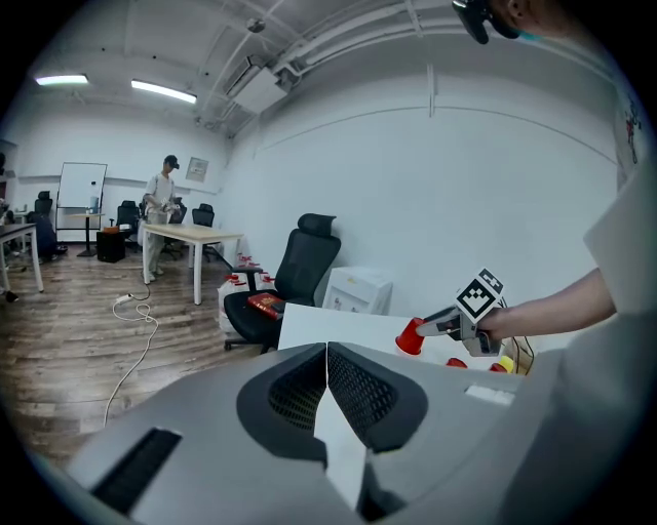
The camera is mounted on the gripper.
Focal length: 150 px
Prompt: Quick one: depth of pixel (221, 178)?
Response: 3.30 metres.

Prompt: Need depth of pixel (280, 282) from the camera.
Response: 1.25 metres.

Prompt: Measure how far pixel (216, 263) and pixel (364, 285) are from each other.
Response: 3.19 metres.

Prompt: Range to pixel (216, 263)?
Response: 2.79 metres.

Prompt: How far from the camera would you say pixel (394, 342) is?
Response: 0.42 metres.

